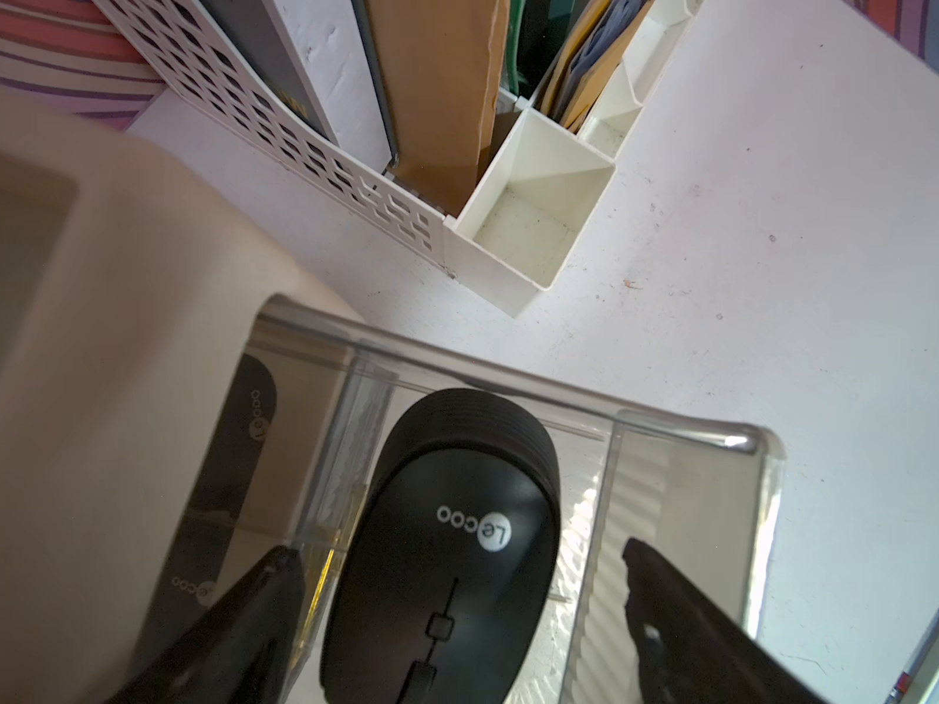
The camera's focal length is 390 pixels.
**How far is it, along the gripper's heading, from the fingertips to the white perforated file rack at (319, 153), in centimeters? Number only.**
21.3

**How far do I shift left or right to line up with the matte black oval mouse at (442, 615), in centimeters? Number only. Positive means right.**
-0.4

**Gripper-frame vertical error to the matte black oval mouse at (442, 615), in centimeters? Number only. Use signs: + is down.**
1.2

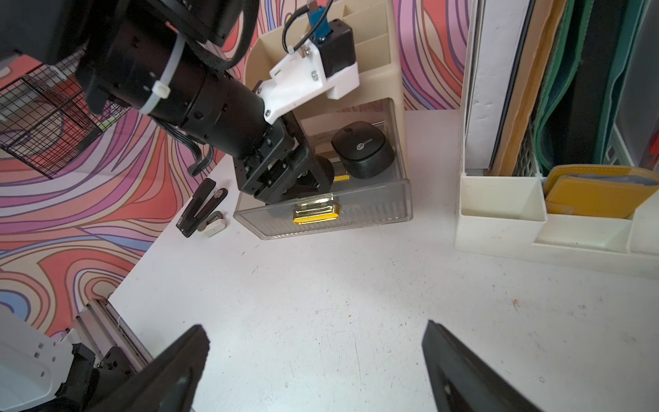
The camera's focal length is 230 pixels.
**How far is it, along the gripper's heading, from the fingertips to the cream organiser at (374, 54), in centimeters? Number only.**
26.2

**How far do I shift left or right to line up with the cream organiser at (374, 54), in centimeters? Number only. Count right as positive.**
6.5

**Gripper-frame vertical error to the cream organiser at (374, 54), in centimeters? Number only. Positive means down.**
-11.6

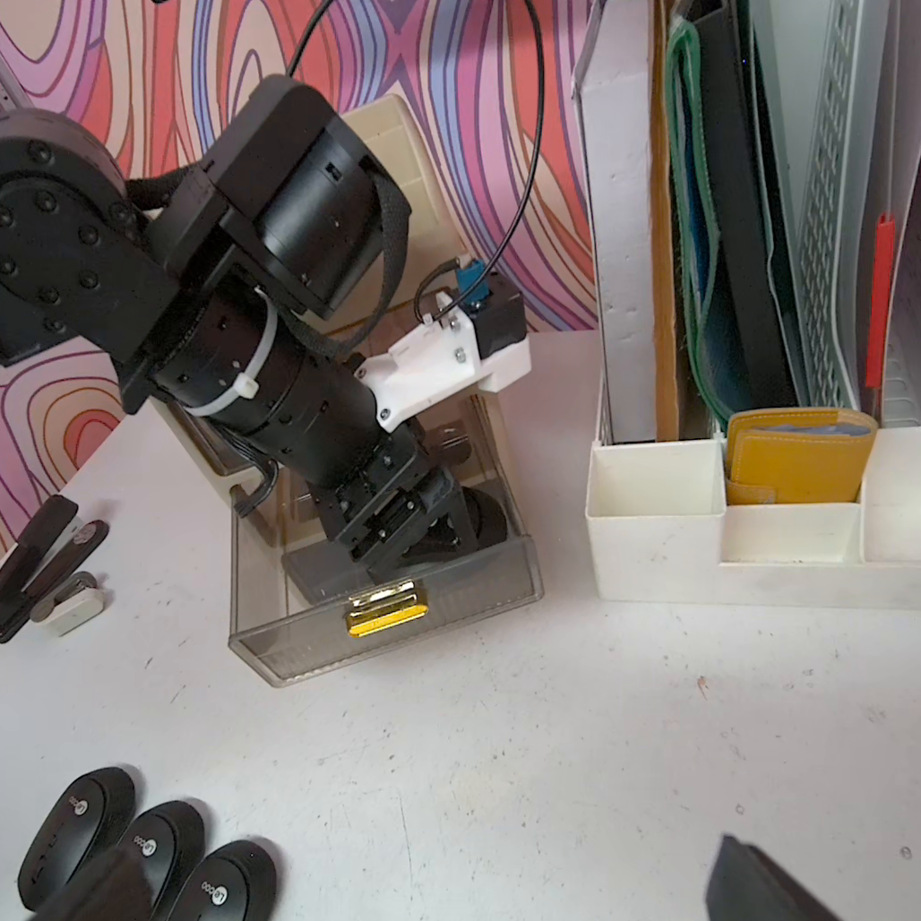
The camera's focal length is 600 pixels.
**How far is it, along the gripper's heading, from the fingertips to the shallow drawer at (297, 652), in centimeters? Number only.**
25.7

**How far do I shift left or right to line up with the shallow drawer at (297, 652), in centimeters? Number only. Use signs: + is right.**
-9.4

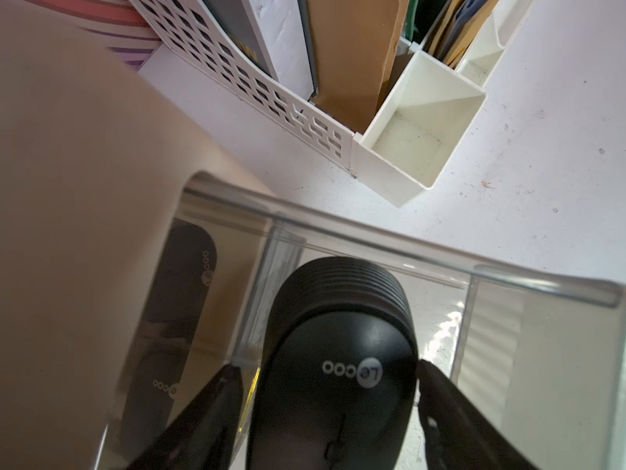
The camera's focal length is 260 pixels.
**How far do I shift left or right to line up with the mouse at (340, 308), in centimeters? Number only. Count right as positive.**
0.5

